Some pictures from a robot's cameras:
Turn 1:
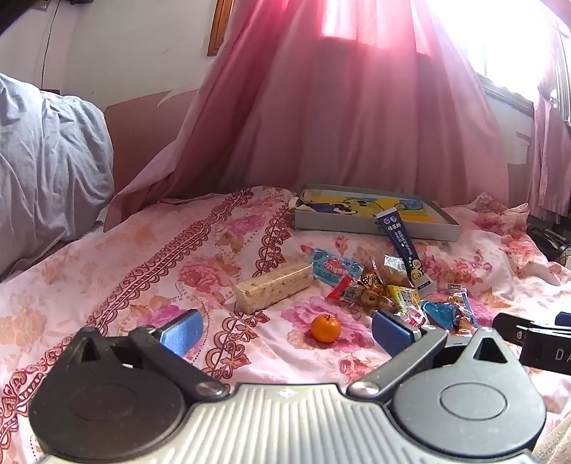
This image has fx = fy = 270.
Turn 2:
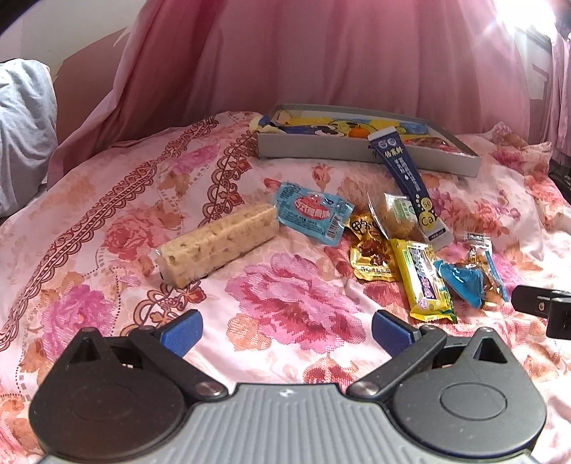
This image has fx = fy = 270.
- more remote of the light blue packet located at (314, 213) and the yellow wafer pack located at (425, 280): The light blue packet
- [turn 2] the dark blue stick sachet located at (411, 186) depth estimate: 30.1 centimetres
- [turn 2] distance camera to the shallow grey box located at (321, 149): 34.1 centimetres
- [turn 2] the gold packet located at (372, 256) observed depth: 27.6 centimetres
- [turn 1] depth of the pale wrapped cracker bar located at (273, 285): 35.5 centimetres
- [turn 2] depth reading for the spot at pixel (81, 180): 33.2 centimetres
